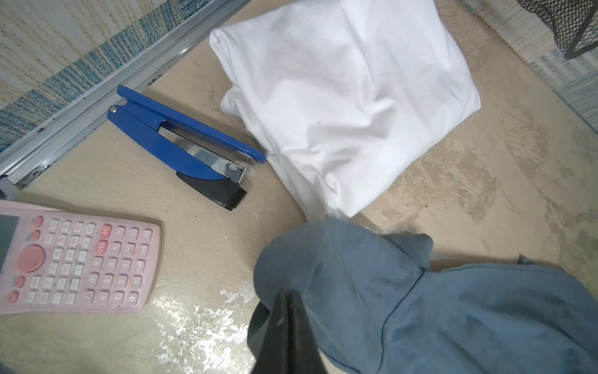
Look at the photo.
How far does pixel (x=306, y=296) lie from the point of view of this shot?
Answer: 0.148 metres from the camera.
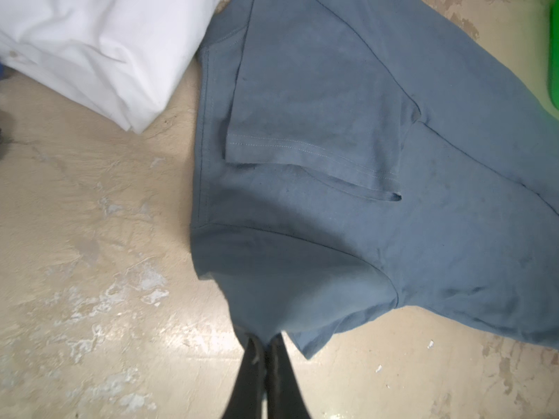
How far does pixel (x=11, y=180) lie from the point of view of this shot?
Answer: 0.152 metres from the camera.
